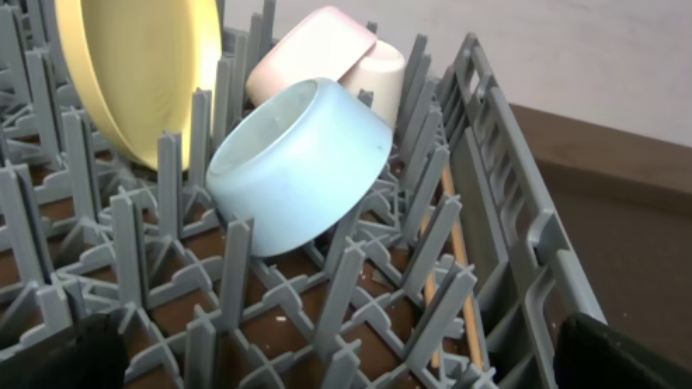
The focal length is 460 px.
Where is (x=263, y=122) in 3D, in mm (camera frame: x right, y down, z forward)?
(-49, -42, 268)

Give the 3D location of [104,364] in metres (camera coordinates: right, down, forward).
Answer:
(-0.048, 0.034, 0.089)

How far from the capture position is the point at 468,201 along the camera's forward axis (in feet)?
1.181

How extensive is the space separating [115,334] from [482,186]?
0.287 metres

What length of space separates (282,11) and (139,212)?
1.384 feet

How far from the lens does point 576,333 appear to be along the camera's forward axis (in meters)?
0.088

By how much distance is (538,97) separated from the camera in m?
0.607

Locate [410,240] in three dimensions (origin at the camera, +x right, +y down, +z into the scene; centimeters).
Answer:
(4.6, 3.4, 33.6)

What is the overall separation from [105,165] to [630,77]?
612mm

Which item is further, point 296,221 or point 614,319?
point 614,319

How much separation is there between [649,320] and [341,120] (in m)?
0.284

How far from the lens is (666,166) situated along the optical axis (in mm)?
567

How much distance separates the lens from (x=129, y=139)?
0.879 feet

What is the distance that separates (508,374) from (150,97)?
0.908 feet

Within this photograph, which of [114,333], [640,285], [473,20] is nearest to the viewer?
[114,333]

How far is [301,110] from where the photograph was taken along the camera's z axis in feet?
0.800

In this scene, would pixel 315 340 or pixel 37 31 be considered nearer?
pixel 315 340

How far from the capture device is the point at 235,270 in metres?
0.216

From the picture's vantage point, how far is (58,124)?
308 millimetres

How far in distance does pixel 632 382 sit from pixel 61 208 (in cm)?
32.4

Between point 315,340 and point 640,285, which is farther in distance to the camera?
point 640,285

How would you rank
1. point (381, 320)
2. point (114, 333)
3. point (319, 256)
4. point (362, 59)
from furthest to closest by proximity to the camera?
point (362, 59), point (319, 256), point (381, 320), point (114, 333)

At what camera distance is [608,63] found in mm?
576
